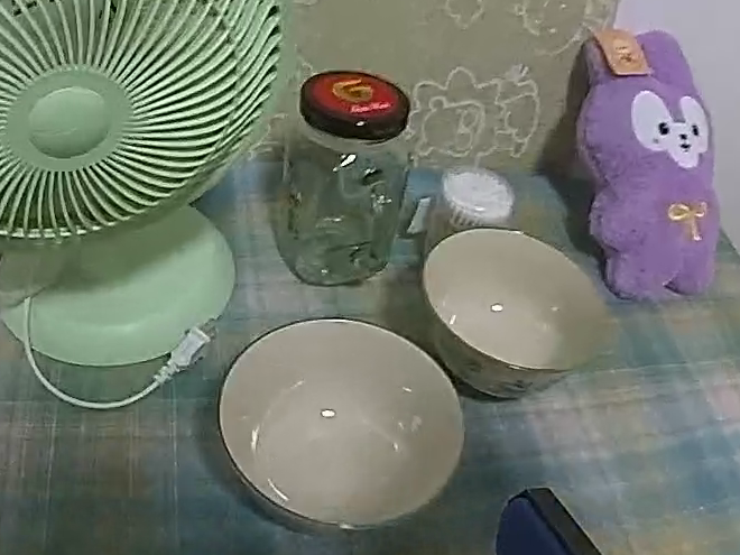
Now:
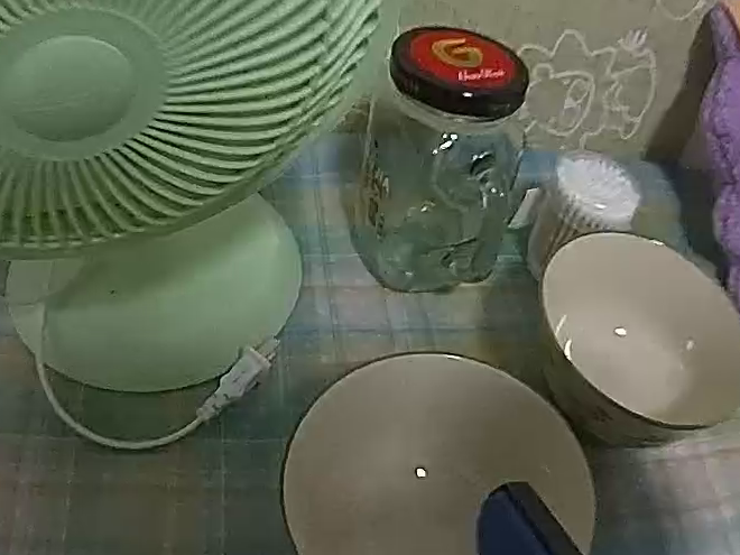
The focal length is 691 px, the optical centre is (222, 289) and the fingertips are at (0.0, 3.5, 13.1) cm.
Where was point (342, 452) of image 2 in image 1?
[266, 398]
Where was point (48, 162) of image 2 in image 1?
[51, 172]
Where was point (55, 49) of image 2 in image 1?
[58, 96]
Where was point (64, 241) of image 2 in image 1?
[57, 232]
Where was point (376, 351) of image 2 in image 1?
[290, 321]
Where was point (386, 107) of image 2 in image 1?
[297, 137]
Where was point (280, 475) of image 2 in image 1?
[218, 419]
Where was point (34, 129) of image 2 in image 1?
[43, 148]
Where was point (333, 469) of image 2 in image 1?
[259, 407]
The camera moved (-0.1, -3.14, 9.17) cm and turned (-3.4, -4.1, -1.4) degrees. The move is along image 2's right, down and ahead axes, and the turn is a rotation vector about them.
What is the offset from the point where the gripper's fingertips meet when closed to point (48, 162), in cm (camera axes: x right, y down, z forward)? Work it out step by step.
Same point in image 1: (51, 172)
Lens distortion: small
Without the rotation = (51, 172) rotated by (3.4, 4.1, 1.4) degrees = (104, 128)
Disparity in x = 104 - 48 = 56 px
Pixels from centre = 104 - 222 = -118 px
Depth = (focal length * move right - pixels from centre * move ahead) / disparity = (691 * (-0.1) - (-118) * 9.17) / 56 = (-69.1 - (-1082.06)) / 56 = 1012.96 / 56 = 18.1 cm
Right of the camera: about -4.7 cm
Down from the camera: about -3.4 cm
Offset = (right, down, depth) - fingertips = (-4.7, -3.4, 18.1) - (0.0, 3.5, 13.1) = (-4.7, -6.9, 5.0) cm
Between the fingers? no
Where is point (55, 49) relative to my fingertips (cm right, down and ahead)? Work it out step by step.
Same point in image 1: (58, 96)
Lens distortion: noticeable, but triangulation still works here
Without the rotation = (58, 96) rotated by (3.4, 4.1, 1.4) degrees = (112, 51)
Disparity in x = 112 - 55 = 57 px
Pixels from centre = 112 - 222 = -110 px
Depth = (focal length * move right - pixels from centre * move ahead) / disparity = (691 * (-0.1) - (-110) * 9.17) / 57 = (-69.1 - (-1008.7)) / 57 = 939.6 / 57 = 16.5 cm
Right of the camera: about -4.3 cm
Down from the camera: about -6.1 cm
Offset = (right, down, depth) - fingertips = (-4.3, -6.1, 16.5) - (0.0, 3.5, 13.1) = (-4.3, -9.6, 3.4) cm
Between the fingers? no
